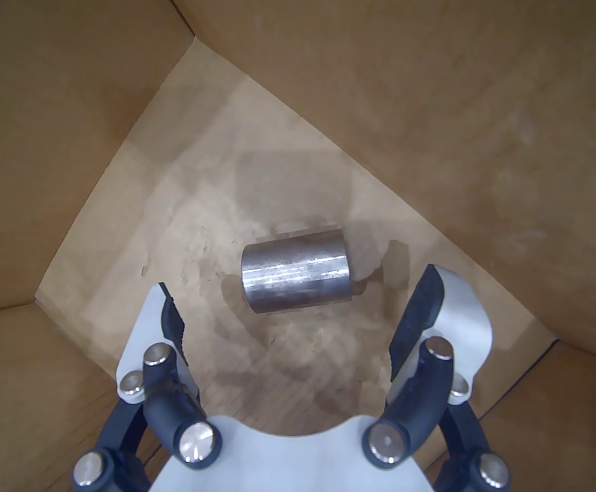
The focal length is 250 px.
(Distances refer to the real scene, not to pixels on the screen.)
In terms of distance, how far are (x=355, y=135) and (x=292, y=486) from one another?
12.9cm

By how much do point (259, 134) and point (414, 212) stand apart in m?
0.103

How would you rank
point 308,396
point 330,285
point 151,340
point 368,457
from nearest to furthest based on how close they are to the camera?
1. point 368,457
2. point 151,340
3. point 330,285
4. point 308,396

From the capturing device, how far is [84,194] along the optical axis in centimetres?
16.7

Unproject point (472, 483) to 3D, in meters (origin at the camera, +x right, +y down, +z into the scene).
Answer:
(0.045, 0.061, 0.058)

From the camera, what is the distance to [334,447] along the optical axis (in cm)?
5.7

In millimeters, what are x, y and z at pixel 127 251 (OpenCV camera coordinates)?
(-114, 5, 169)

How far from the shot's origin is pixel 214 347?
0.538 ft

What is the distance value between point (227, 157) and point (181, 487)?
15.1 centimetres

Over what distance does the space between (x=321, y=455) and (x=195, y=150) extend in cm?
16.5

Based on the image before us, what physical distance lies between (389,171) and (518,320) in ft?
0.390

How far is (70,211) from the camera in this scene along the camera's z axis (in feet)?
0.544

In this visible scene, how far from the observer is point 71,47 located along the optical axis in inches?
4.41

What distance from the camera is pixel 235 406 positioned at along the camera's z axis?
164 mm

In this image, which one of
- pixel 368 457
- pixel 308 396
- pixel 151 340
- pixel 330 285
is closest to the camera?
pixel 368 457

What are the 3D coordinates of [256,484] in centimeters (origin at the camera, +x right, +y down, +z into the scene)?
(-0.9, 5.2, 5.1)

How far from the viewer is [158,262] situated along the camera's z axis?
16.6cm

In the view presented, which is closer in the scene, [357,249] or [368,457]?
[368,457]

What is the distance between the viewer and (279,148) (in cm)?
15.4

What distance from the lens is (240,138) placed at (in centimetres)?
15.7

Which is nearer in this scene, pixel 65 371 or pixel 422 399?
pixel 422 399
